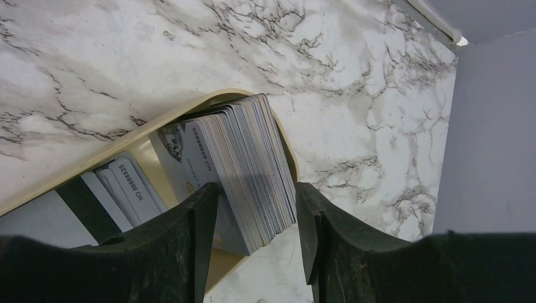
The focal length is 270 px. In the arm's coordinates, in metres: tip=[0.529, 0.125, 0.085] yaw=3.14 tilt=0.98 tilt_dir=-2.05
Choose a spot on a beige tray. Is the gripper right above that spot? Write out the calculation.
Beige tray: pixel (127, 143)
Going straight down, the gripper lands at: (248, 184)
Error right in the picture ≈ -0.060 m
Error up in the picture ≈ 0.025 m
Picture right, in the arm's axes = (cos(yaw), sin(yaw)) = (cos(3.14), sin(3.14)) = (-1.000, 0.002)
Picture up, in the arm's axes = (-sin(yaw), cos(yaw)) = (-0.002, -1.000)
Move = error right × picture right + error up × picture up = -0.060 × (-1.000, 0.002) + 0.025 × (-0.002, -1.000) = (0.060, -0.025) m
Target = tip + move = (0.529, 0.125) + (0.060, -0.025) = (0.589, 0.100) m
Length of the move = √(0.060² + (-0.025)²) = 0.065 m
Lined up (within 0.02 m)? 0.065 ≥ 0.02, so no
